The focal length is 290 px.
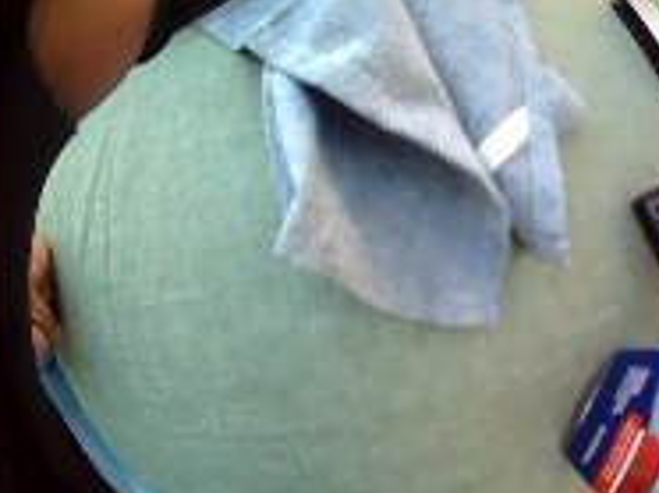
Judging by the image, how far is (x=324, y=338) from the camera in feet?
0.437

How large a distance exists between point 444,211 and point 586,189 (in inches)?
3.84

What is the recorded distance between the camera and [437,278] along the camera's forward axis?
0.398 feet

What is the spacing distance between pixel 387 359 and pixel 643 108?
0.885ft

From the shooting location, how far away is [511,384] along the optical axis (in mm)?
119

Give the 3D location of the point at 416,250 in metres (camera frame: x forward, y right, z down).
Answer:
(0.122, 0.037, 0.002)

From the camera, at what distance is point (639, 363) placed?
8.8cm

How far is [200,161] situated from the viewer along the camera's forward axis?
5.85 inches

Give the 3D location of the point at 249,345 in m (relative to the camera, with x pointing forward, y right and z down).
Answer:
(0.139, -0.042, 0.048)

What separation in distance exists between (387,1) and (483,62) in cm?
5.9

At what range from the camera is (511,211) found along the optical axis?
0.111m

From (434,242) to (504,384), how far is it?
0.084 m

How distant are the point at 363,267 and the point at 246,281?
0.059 meters

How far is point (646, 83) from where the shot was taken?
0.112m

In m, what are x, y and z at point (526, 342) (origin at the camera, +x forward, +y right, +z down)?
(0.120, 0.093, 0.054)

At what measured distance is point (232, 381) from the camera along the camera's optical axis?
0.461 ft

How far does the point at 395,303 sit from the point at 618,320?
5.56 inches

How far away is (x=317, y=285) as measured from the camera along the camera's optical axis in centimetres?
13.4
